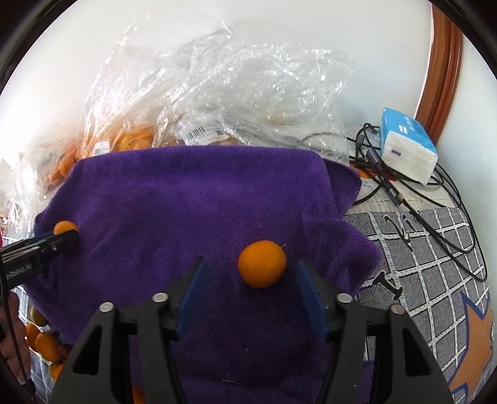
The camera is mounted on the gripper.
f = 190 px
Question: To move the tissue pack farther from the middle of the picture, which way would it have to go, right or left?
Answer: right

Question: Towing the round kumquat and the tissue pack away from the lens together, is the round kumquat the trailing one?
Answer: yes

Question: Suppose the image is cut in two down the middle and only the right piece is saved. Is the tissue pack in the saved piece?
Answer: yes

